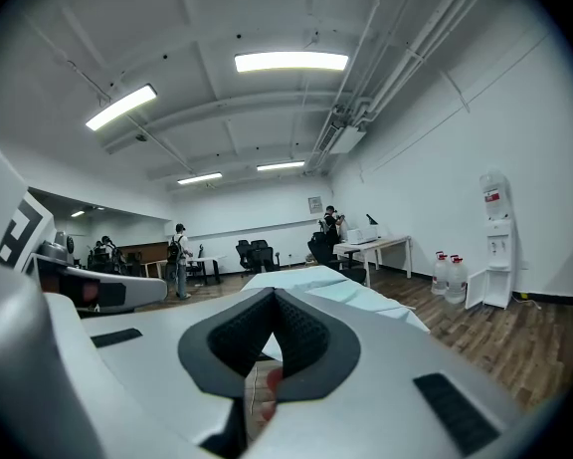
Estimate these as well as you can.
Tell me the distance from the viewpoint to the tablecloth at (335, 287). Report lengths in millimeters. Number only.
906
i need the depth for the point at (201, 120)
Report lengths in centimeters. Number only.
199.0
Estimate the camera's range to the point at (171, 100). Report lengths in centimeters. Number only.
152.9
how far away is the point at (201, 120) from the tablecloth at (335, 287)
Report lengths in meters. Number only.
3.045
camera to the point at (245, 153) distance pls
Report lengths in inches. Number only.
138.0
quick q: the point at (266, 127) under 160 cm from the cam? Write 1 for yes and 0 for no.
0
